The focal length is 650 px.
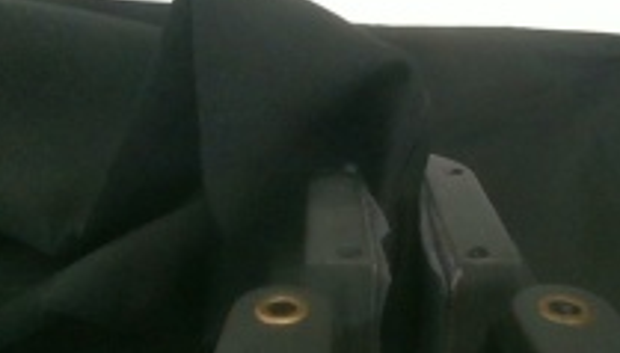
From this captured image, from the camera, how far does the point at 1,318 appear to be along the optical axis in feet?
0.47

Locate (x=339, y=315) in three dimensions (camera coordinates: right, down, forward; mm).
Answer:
(4, 17, 80)

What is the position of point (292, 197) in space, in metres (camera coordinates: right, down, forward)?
(-0.004, 0.004, 0.130)

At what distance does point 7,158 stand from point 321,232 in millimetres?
109

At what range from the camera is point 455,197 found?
0.316 ft

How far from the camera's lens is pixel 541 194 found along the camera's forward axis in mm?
217

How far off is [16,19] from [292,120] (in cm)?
9.4

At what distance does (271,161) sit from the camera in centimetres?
12.5

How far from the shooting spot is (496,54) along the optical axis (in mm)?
232

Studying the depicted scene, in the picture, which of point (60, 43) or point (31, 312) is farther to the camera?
point (60, 43)

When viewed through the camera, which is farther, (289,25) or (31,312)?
(31,312)

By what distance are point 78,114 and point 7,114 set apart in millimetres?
17

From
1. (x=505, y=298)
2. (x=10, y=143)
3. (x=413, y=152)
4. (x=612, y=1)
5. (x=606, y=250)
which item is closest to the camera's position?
(x=505, y=298)

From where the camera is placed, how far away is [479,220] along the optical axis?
0.09 m

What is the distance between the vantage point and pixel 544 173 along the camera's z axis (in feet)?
0.72

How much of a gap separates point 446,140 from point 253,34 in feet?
0.36

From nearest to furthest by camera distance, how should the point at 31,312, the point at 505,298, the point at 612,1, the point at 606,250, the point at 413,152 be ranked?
the point at 505,298 < the point at 413,152 < the point at 31,312 < the point at 606,250 < the point at 612,1

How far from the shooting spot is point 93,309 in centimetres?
14.5

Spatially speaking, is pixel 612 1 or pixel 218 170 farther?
pixel 612 1

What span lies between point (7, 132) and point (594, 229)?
0.18 meters

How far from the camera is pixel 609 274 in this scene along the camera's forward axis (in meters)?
0.21

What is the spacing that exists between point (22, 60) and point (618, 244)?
0.629 ft

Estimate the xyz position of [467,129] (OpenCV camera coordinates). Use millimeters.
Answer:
(54, -16, 222)
